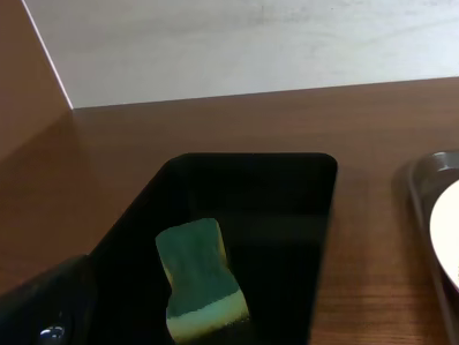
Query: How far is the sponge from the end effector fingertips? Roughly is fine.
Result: about 7 inches
